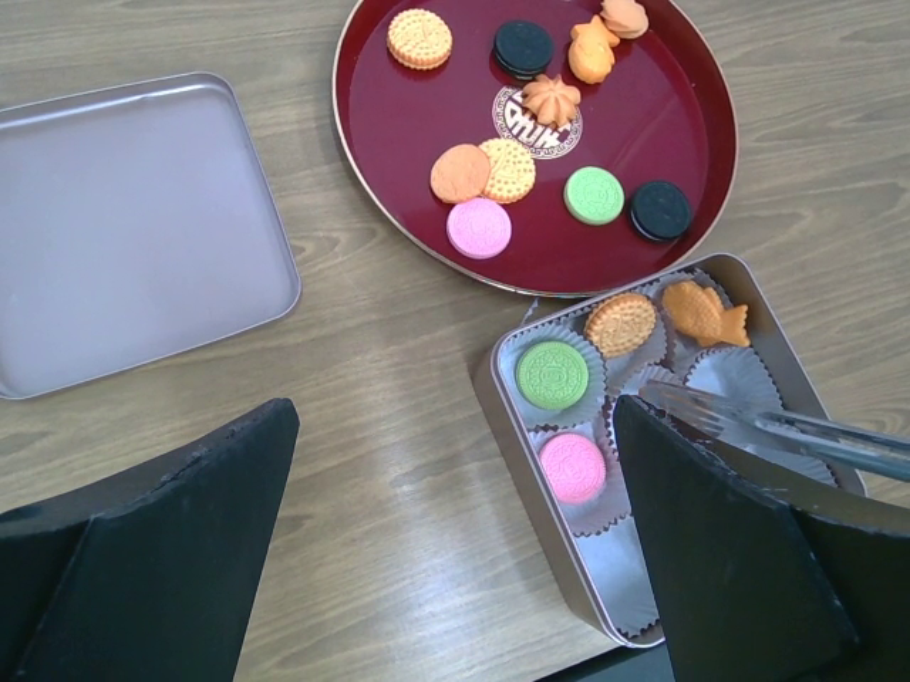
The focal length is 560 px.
Should a centred tool travel away from or towards the right side of the frame to grab the red plate at (659, 121)?
Towards
Measuring distance in pixels from the image's bottom edge, which of the green cookie at (550, 372) or the orange cookie at (418, 39) is farther?
The orange cookie
Which direction in the camera image, right or left, would you advise sending the gripper so it ends up farther from the green cookie at (550, 372)?
Left
